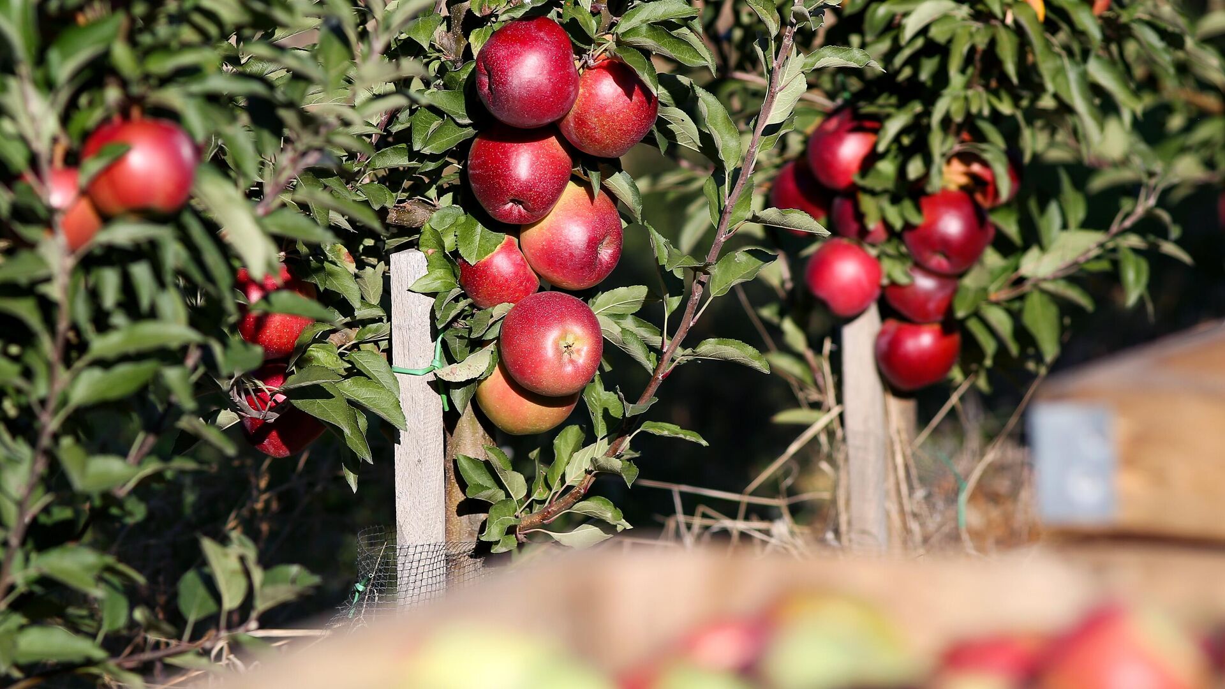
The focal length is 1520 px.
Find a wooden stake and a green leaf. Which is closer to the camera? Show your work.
Wooden stake: at (418, 439), depth ≈ 124.7 cm
Green leaf: at (237, 221), depth ≈ 89.3 cm
Depths: 89.3 < 124.7
Closer to the camera: green leaf
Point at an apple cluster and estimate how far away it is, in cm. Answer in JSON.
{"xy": [548, 212], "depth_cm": 120.5}
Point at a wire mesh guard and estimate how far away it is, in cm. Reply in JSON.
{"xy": [404, 575], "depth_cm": 124.3}
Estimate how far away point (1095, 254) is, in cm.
157.0
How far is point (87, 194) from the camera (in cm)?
86.7
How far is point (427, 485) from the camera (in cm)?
125.6
